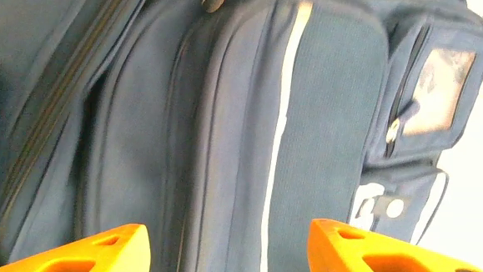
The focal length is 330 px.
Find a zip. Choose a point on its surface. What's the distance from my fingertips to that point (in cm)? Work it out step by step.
Where the fingertips would meet: at (225, 235), depth: about 9.4 cm
Zip: at (395, 123), depth: about 26.9 cm
Ahead = object depth - fingertip depth = 26.9 - 9.4 = 17.5 cm
Right of the fingertips: about 14.3 cm
Down from the fingertips: about -2.9 cm
Distance = sqrt(ahead^2 + right^2 + down^2) = sqrt(17.5^2 + 14.3^2 + (-2.9)^2) = 22.8 cm
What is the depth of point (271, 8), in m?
0.143
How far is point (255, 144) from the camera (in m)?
0.161
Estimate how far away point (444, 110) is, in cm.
31.2
